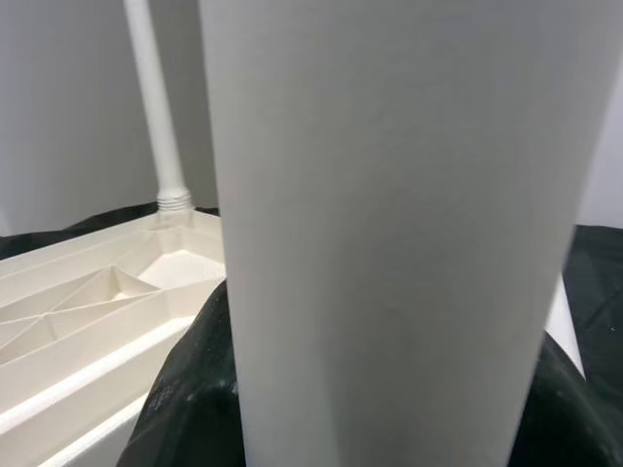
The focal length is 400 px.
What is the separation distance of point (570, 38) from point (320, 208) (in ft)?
0.112

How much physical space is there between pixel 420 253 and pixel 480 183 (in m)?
0.011

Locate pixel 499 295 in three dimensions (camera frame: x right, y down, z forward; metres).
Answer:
(0.026, 0.009, 0.054)

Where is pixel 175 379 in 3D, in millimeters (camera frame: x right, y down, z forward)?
(-21, 23, 59)

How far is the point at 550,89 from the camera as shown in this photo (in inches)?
1.78

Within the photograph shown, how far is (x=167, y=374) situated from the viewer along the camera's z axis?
0.061 m

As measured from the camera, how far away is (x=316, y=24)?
4.3 centimetres

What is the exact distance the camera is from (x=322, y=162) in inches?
1.91

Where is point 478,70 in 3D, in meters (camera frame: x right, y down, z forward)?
(0.019, -0.018, 0.044)

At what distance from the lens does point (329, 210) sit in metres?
0.050

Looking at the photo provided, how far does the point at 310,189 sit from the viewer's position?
50mm

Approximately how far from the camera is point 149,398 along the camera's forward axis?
60 mm

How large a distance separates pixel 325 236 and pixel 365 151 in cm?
1.2

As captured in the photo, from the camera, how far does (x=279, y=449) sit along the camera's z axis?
0.195 feet

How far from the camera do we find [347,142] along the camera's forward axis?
1.86 inches

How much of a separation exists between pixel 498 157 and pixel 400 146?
0.012m

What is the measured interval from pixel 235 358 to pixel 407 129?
42mm
